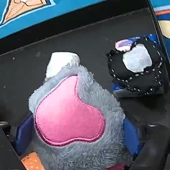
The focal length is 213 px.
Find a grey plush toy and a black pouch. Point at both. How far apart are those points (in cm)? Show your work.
Grey plush toy: pixel (77, 123), depth ≈ 11.3 cm
Black pouch: pixel (136, 69), depth ≈ 19.1 cm
Offset across the image ≈ 6.1 cm
Depth offset = 19.1 - 11.3 = 7.8 cm
Total distance = √(offset across the image² + depth offset²) = √(6.1² + 7.8²) = 9.9 cm
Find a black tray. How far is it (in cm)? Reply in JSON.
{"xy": [15, 72], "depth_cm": 33.9}
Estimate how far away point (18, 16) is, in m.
0.487
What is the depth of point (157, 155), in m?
0.066
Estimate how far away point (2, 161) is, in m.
0.062
